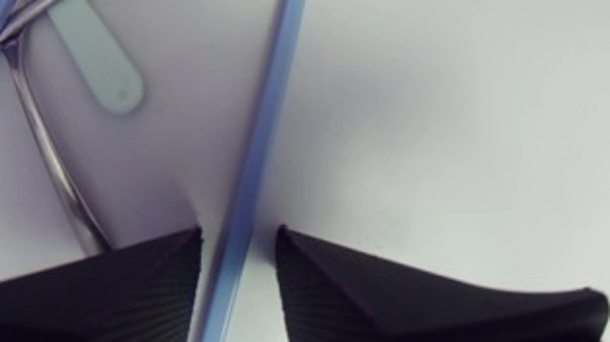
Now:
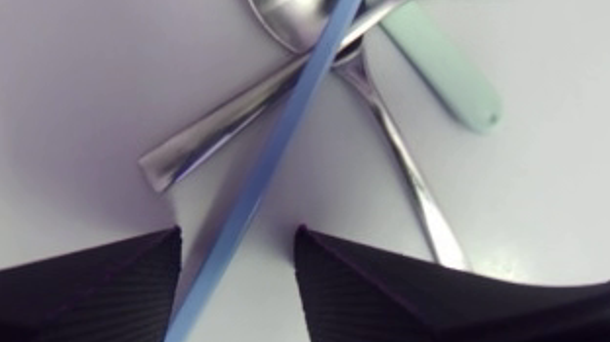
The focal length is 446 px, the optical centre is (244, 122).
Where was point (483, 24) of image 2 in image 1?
[143, 10]
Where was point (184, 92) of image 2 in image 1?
out of view
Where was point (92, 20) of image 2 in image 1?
out of view
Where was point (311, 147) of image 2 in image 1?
out of view
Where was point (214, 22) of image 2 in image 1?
out of view
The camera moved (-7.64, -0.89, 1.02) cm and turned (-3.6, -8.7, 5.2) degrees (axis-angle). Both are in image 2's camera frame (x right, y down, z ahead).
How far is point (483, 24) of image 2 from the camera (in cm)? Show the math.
Same point in image 1: (143, 10)
Lens distortion: too large to triangulate
Depth ≈ 10.5 cm
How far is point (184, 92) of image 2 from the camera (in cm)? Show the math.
Same point in image 1: out of view, so can't triangulate
Depth ≈ 11.6 cm
